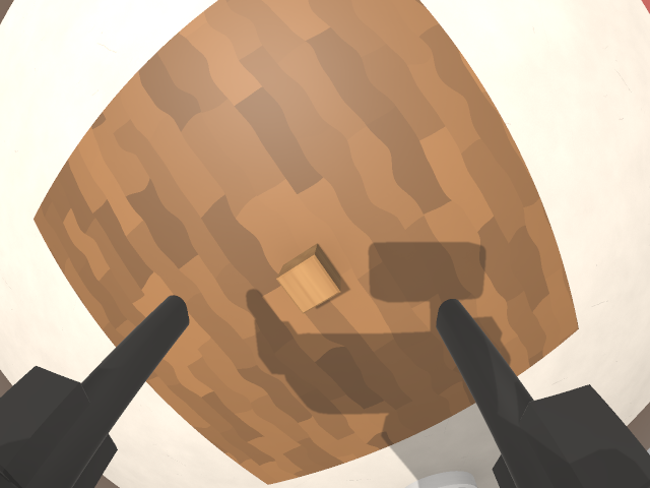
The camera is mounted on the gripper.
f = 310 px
Q: What distance is the cube near (310,279) from the camera at (centimetres)? Round it. Leave out the unit.
A: 16
Q: From the camera, how far is the point at (237,55) (centimetres)? Round it. Leave out the unit.
A: 15
Q: Along the viewing direction, how far away is the point at (56,182) (centimetres)? Round it. Leave out the unit.
A: 17
Q: Give the depth of the point at (14,94) relative to the camera. In centimetres, please. Round it. Leave out the unit.
A: 15
Q: Which is the more faraway one, the point at (135,111) or the point at (457,18)?
A: point at (135,111)
